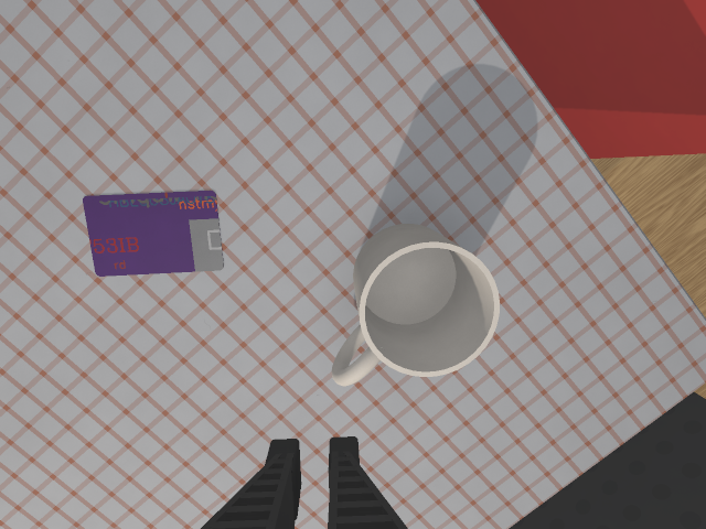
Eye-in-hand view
Operator: depth from camera for the spot at pixel (673,239)
Give it in centimeters. Format: JSON
Robot: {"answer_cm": 123.6}
Operator: What is the depth value of the card at (153,233)? Give it in centimeters. Format: JSON
Robot: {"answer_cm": 28.7}
Operator: Is the gap between the camera and the mug at (418,305) smaller than 20 cm? Format: JSON
Robot: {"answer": false}
